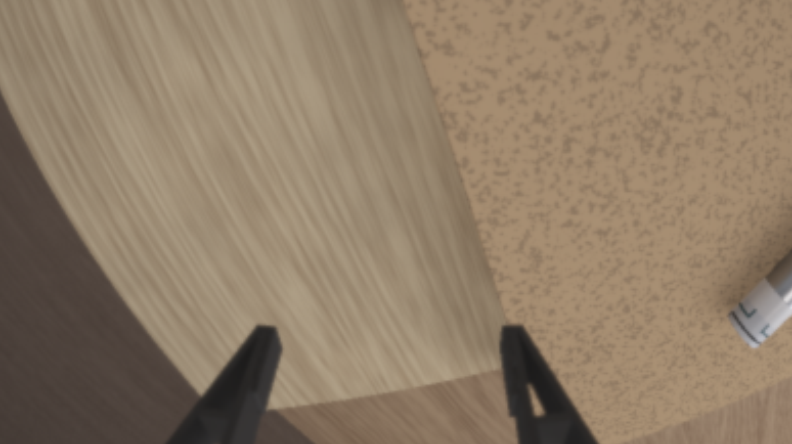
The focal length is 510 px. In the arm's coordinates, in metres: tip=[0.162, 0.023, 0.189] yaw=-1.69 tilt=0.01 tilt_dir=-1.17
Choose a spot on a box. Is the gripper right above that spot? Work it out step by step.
Box: pixel (686, 129)
Where the gripper would land: (402, 120)
Offset right in the picture ≈ 0.096 m
Offset up in the picture ≈ 0.024 m
Picture right, in the arm's axes = (cos(yaw), sin(yaw)) = (cos(-1.69), sin(-1.69)) = (-0.119, -0.993)
Picture up, in the arm's axes = (-sin(yaw), cos(yaw)) = (0.993, -0.119)
Move = offset right × picture right + offset up × picture up = 0.096 × (-0.119, -0.993) + 0.024 × (0.993, -0.119) = (0.012, -0.098) m
New position = tip + move = (0.162, 0.023) + (0.012, -0.098) = (0.174, -0.075) m
Distance to move = √(0.012² + (-0.098)²) = 0.099 m
Lined up (within 0.02 m)? 0.099 ≥ 0.02, so no
